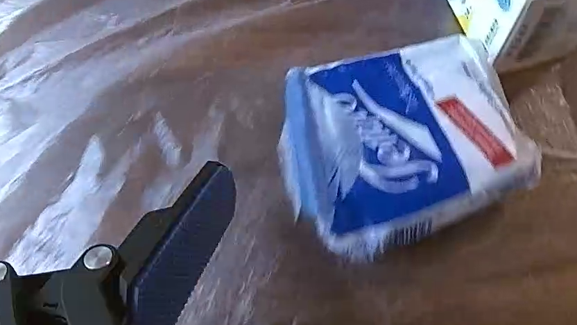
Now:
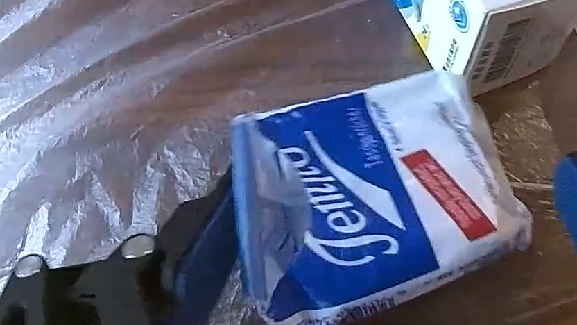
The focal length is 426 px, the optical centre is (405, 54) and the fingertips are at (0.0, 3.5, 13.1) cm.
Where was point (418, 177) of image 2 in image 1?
[450, 118]
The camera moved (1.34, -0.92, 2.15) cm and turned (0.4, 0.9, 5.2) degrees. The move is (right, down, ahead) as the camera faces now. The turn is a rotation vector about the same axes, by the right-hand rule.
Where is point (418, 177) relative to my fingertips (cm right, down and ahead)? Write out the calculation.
Same point in image 1: (450, 118)
Lens distortion: small
Corrected for the turn = (450, 118) rotated by (-0.4, -0.9, -5.2) degrees = (449, 117)
Disparity in y = 117 - 177 = -60 px
Pixels from centre = 117 - 54 = 63 px
Depth = (focal length × move down - pixels from centre × move ahead) / disparity = (426 × (-0.92) - 63 × 2.15) / (-60) = (-391.92 - 135.45) / (-60) = -527.37 / (-60) = 8.8 cm
Right of the camera = (x - centre x) × depth / focal length = (418 - 405) × 8.8 / 426 = 0.3 cm
Down from the camera = (y - centre y) × depth / focal length = (177 - 54) × 8.8 / 426 = 2.5 cm
From the fingertips = (right, down, depth) - fingertips = (0.3, 2.5, 8.8) - (0.0, 3.5, 13.1) = (0.3, -1.0, -4.3) cm
Between the fingers? no
